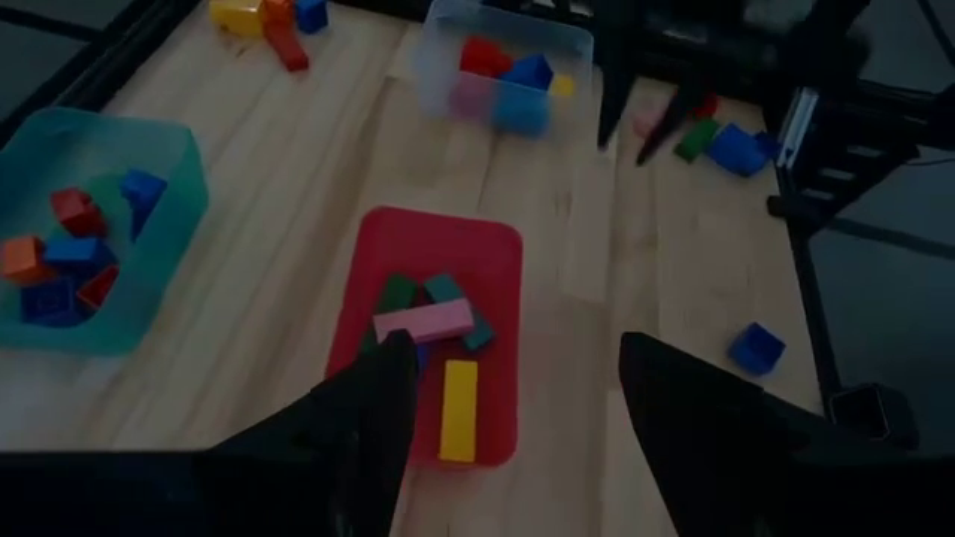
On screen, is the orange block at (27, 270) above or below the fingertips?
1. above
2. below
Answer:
1
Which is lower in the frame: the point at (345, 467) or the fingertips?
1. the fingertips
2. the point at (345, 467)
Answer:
2
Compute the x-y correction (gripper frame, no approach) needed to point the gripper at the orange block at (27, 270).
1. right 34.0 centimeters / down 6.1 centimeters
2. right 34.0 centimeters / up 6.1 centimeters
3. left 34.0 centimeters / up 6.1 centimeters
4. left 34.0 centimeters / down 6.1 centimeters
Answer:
4
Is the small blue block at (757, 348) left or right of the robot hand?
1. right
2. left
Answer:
1
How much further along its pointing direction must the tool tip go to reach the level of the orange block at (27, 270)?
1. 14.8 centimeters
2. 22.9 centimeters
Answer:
2
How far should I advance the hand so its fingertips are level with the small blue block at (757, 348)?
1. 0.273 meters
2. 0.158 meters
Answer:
1
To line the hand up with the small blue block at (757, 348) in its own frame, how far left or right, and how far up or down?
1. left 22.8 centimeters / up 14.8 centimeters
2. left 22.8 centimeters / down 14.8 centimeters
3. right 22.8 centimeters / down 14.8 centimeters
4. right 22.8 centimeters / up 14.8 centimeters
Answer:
3
